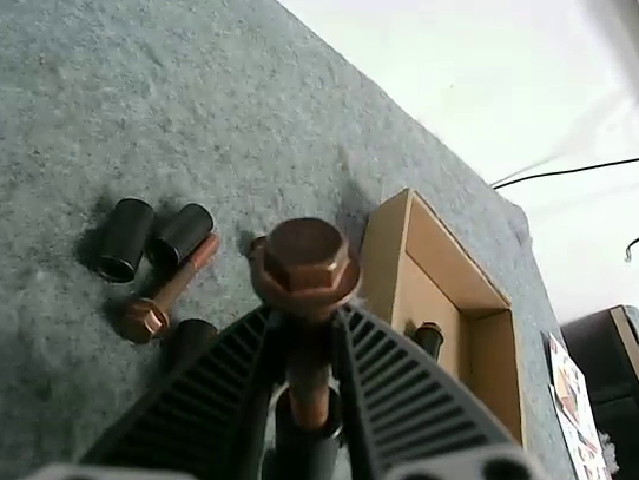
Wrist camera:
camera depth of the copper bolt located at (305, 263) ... 10.6 cm
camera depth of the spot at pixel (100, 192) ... 23.3 cm
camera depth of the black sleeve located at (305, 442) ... 14.2 cm
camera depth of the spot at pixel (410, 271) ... 42.2 cm
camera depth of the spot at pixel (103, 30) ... 27.8 cm
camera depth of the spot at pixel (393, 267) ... 33.1 cm
